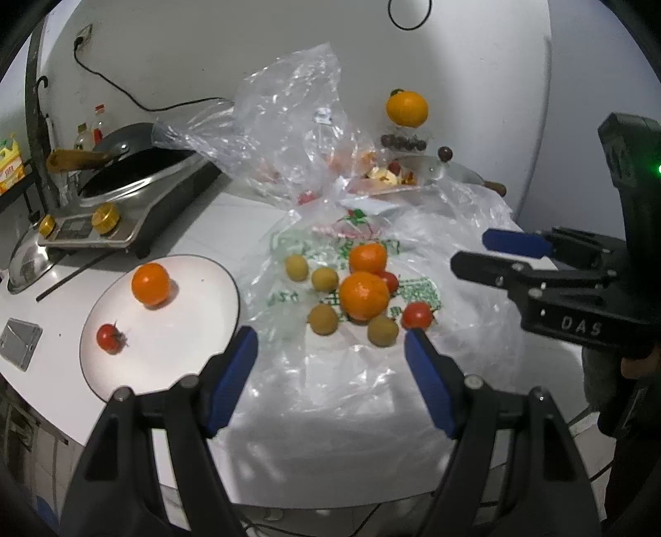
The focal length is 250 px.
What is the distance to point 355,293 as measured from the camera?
0.683 feet

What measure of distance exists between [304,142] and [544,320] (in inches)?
14.68

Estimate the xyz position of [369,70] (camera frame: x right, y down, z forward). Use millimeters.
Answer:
(101, -501, 496)

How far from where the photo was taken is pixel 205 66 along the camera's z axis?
44.8 centimetres

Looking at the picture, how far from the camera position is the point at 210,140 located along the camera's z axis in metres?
0.382

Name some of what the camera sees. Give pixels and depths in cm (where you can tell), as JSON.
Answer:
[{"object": "cherry tomato", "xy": [108, 338]}, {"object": "flattened plastic bag", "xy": [372, 372], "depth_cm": 18.8}, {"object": "white plate", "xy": [231, 289], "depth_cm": 21.4}, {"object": "phone", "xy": [19, 343]}, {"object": "wok", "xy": [138, 170], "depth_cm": 32.4}]

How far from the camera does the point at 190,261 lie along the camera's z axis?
0.244 metres

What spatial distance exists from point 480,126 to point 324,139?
0.559 m

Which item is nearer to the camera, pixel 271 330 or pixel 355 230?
pixel 271 330

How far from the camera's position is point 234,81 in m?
0.491

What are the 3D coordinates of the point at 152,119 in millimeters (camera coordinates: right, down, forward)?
(-514, -427, 506)

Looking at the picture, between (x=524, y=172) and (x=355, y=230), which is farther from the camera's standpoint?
(x=524, y=172)

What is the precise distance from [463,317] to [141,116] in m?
0.892

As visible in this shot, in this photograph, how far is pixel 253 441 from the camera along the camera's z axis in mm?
138

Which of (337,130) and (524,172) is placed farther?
(524,172)

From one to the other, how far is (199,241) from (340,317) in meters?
0.233

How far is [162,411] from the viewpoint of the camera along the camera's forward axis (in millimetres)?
59

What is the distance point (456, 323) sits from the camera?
227 millimetres
